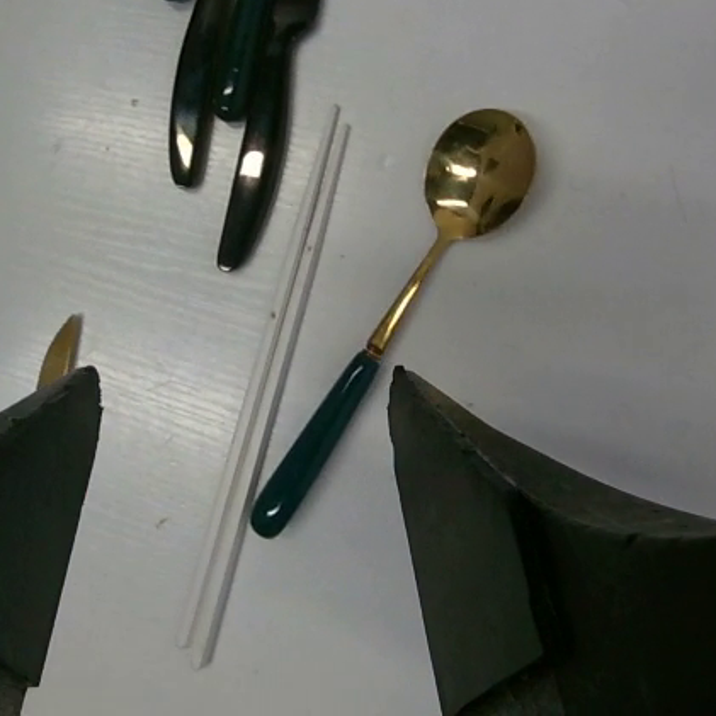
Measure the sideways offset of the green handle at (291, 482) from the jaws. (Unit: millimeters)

Right: 15 millimeters

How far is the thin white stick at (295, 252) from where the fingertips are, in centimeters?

~12.7 centimeters

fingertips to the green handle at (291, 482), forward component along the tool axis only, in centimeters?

~3.3 centimeters

